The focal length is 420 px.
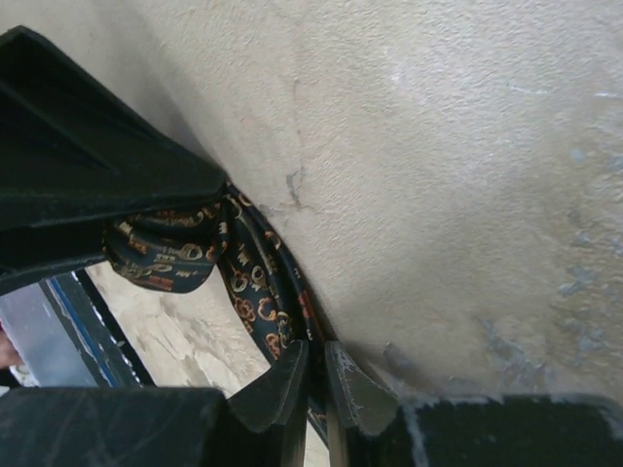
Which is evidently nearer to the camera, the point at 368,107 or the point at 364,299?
the point at 368,107

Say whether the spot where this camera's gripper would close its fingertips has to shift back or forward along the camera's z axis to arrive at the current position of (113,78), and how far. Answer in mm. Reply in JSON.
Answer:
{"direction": "forward", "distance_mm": 56}

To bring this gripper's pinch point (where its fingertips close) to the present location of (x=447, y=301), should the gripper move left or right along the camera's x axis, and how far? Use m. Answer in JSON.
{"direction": "right", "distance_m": 0.038}

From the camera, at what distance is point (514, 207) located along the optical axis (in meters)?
0.10

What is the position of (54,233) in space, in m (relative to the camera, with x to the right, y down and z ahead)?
(-0.093, 0.000, 0.154)

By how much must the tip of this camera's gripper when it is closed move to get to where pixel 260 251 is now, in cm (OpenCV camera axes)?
(-1.9, -3.1, 1.1)

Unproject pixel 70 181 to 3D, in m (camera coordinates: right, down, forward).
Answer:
(-0.075, -0.016, 0.132)

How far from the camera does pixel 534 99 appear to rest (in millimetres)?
86

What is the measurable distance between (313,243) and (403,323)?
0.132 feet

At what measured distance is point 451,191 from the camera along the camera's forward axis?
10.6 centimetres

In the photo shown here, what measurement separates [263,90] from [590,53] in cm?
9.2

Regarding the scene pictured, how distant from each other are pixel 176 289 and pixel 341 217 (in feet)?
0.26

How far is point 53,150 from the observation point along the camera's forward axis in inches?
5.33

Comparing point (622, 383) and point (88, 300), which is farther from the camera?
point (88, 300)

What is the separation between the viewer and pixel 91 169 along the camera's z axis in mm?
138

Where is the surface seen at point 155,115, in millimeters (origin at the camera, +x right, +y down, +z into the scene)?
(-69, -52, 188)

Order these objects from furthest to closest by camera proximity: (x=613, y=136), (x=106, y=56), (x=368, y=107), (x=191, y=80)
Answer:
1. (x=106, y=56)
2. (x=191, y=80)
3. (x=368, y=107)
4. (x=613, y=136)

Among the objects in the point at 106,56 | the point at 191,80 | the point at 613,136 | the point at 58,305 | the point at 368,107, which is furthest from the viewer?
the point at 58,305

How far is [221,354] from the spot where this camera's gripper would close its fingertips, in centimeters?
10.2

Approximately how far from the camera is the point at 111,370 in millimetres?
382

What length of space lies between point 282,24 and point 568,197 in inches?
3.50

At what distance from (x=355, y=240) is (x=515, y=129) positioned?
5.8 centimetres

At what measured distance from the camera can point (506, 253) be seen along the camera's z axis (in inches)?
3.99

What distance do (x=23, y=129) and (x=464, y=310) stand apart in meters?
0.14

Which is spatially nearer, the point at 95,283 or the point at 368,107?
the point at 368,107

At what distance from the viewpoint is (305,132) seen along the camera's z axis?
0.13 meters

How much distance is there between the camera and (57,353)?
1.633 ft
